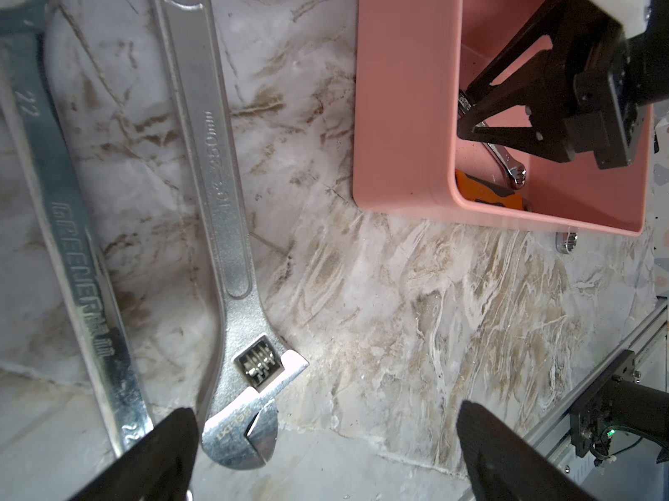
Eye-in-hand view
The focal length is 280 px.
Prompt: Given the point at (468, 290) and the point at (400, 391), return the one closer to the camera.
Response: the point at (400, 391)

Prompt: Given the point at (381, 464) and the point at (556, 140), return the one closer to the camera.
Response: the point at (556, 140)

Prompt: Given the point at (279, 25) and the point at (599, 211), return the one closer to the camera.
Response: the point at (279, 25)

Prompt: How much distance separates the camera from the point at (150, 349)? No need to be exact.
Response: 13 cm

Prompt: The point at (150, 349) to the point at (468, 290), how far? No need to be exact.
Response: 24 cm

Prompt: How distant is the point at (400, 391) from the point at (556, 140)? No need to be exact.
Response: 19 cm

